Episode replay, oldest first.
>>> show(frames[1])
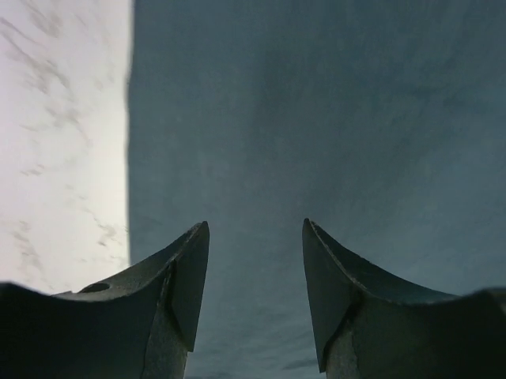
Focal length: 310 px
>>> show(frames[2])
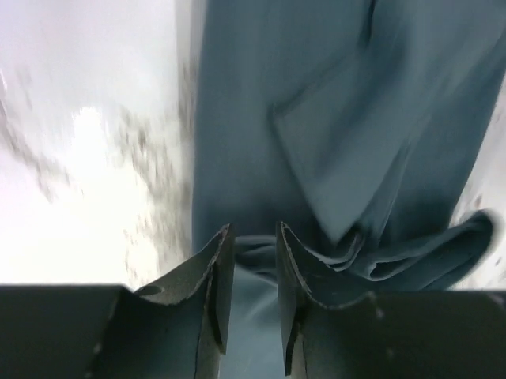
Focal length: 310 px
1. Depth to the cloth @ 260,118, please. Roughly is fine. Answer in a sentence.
From where the picture was taken, the cloth @ 260,118 is about 19 centimeters away.
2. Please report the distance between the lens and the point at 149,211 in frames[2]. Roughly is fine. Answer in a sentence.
Seen from the camera, the point at 149,211 in frames[2] lies at a depth of 20 centimeters.
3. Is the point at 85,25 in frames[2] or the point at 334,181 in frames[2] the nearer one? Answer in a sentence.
Depth-wise, of the point at 85,25 in frames[2] and the point at 334,181 in frames[2], the nearer is the point at 85,25 in frames[2].
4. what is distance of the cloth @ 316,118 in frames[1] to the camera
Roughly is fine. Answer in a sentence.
The cloth @ 316,118 in frames[1] has a depth from the camera of 22 centimeters.
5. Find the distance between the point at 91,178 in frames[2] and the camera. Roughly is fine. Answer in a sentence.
The distance between the lens and the point at 91,178 in frames[2] is 18 centimeters.
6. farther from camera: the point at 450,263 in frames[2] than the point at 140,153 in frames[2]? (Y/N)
Y.
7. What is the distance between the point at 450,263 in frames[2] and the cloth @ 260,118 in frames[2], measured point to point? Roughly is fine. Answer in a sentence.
The straight-line distance between the point at 450,263 in frames[2] and the cloth @ 260,118 in frames[2] is 22 centimeters.
